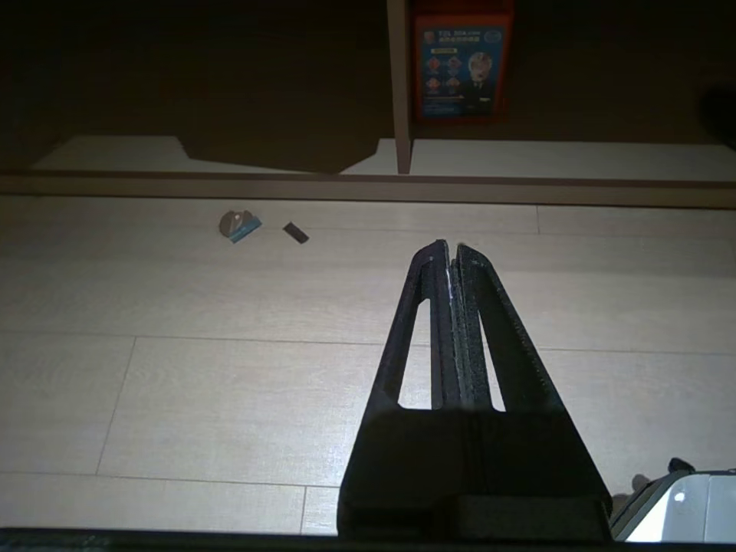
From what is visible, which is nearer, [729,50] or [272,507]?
[272,507]

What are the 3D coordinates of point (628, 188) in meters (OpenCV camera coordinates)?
(0.408, -0.136, 0.753)

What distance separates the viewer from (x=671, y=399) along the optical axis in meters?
0.660

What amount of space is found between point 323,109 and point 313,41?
0.529 ft

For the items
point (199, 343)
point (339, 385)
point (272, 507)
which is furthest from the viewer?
point (199, 343)

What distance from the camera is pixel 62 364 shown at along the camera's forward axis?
0.772 m

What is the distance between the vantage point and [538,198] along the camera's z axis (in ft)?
2.614

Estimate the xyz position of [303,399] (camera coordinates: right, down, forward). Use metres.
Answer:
(-0.089, 0.173, 0.708)

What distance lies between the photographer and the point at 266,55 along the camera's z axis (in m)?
0.903

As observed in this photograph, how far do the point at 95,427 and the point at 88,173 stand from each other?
1.310 ft

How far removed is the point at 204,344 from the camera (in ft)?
2.498

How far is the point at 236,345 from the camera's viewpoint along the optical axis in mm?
754

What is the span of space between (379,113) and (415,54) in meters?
0.137

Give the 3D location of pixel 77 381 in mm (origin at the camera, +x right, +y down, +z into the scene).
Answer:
(-421, 154, 757)

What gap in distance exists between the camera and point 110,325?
79.1 centimetres

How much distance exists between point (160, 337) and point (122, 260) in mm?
161

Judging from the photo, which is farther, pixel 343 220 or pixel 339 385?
pixel 343 220

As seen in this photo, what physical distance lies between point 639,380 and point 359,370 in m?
0.398

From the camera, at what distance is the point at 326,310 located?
766mm

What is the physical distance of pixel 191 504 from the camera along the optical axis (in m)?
0.661

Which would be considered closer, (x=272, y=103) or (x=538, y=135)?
(x=538, y=135)

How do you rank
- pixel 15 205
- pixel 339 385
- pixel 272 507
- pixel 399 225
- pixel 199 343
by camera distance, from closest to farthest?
pixel 272 507
pixel 339 385
pixel 199 343
pixel 399 225
pixel 15 205

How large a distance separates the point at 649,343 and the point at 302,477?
52.5cm
